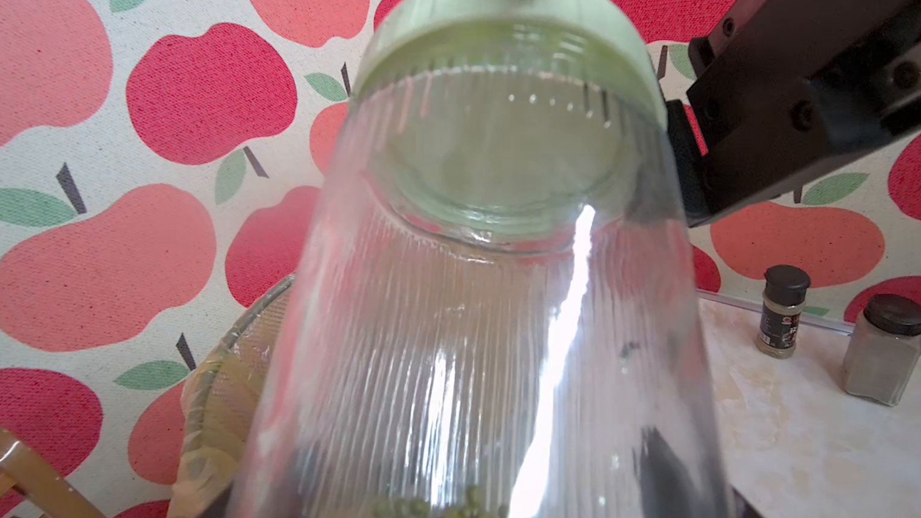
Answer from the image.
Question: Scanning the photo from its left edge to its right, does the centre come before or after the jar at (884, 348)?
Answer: before

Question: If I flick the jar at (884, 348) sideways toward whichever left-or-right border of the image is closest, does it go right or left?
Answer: right

